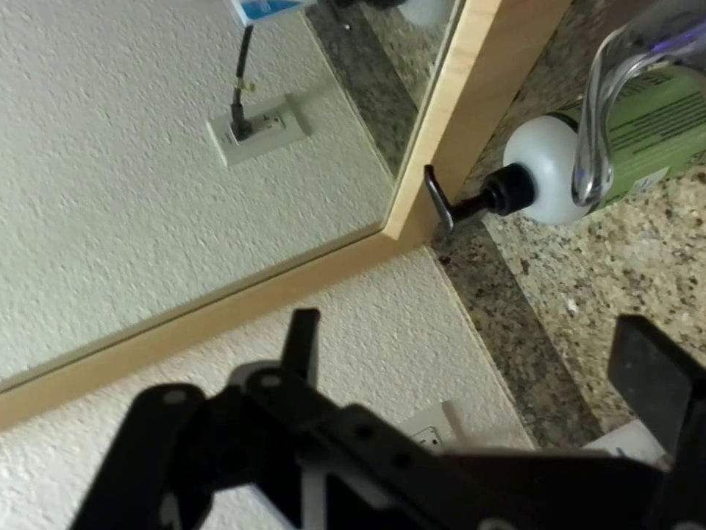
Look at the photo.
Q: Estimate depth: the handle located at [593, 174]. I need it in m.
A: Looks like 0.221m.
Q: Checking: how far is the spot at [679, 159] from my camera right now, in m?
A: The spot at [679, 159] sits about 0.316m away.
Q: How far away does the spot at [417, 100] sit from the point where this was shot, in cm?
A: It's roughly 71.7cm from the lens.
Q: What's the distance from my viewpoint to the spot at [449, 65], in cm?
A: Somewhere near 31.1cm.
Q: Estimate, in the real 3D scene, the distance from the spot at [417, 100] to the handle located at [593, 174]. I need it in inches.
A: Roughly 20.8in.
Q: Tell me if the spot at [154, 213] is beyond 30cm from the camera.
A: Yes.
